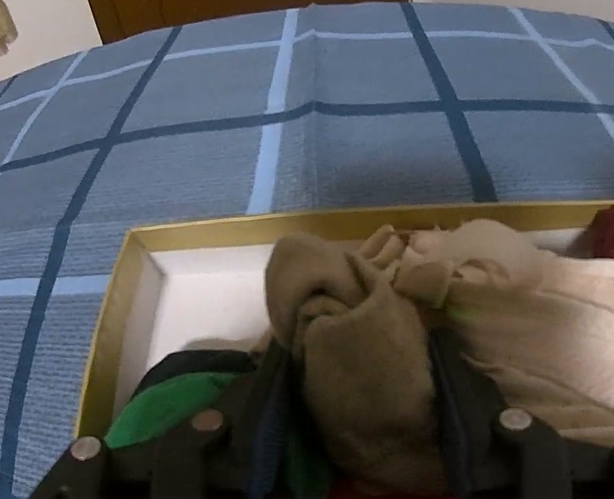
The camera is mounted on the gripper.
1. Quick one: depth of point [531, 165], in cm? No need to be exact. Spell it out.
Nineteen centimetres
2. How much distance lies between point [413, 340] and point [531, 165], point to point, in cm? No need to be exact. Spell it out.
Fourteen centimetres
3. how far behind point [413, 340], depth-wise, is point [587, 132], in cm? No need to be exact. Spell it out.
Ten centimetres
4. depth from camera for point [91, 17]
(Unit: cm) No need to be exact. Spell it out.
Eighty-four centimetres
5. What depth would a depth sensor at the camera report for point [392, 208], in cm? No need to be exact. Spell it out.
Fifteen centimetres
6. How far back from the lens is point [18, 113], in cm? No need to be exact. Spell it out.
Twenty-nine centimetres
